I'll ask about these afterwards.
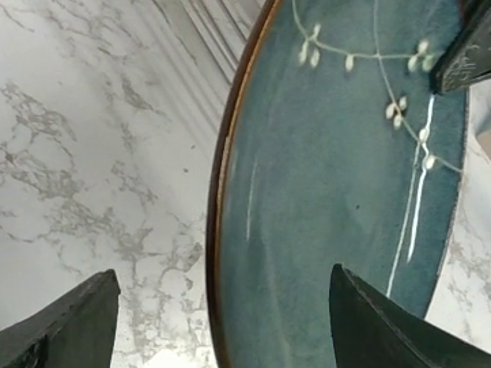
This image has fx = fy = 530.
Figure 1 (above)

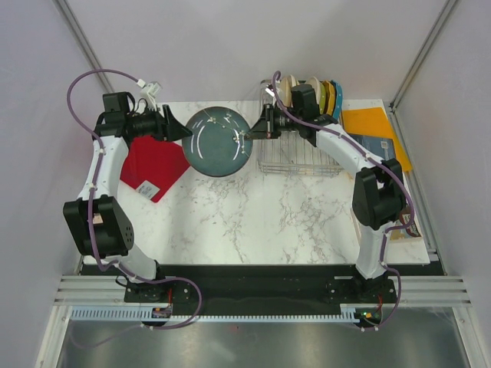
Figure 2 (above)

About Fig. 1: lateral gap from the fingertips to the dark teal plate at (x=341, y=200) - Right by 0.05 metres.
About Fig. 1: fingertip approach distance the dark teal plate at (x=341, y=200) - 0.06 metres.
